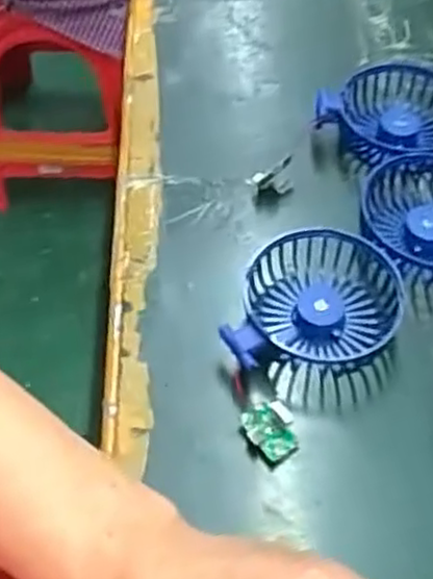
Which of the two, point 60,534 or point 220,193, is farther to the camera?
point 220,193

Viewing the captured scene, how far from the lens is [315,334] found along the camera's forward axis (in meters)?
0.427

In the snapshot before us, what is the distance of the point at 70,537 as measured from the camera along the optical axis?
0.287 m

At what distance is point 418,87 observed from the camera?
0.527 meters

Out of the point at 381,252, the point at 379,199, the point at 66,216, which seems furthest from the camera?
the point at 66,216

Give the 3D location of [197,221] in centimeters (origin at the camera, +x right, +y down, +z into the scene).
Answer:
(-1.3, -4.5, 48.4)

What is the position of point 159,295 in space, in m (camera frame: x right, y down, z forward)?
(-0.034, 0.003, 0.447)

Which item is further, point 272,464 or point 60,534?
point 272,464

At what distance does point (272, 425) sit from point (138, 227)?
15.8 centimetres

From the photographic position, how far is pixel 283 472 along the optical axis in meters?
0.395

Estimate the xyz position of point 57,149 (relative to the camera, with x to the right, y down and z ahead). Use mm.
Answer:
(-274, -242, 1253)

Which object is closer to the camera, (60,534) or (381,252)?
(60,534)

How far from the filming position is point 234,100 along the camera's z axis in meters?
0.544

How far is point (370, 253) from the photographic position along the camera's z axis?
0.441 m

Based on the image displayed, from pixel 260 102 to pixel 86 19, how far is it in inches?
24.98

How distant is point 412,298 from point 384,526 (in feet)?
0.445

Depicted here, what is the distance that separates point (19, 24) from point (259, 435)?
873mm

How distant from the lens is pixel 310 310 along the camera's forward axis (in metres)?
0.435

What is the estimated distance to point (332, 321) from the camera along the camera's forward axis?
1.407 feet

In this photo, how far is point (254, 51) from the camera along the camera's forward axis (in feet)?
1.884

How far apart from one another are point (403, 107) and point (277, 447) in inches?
10.62

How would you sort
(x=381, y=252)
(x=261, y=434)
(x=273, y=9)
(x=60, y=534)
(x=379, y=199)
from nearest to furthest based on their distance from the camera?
(x=60, y=534), (x=261, y=434), (x=381, y=252), (x=379, y=199), (x=273, y=9)

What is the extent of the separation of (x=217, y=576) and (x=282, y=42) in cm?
43.4
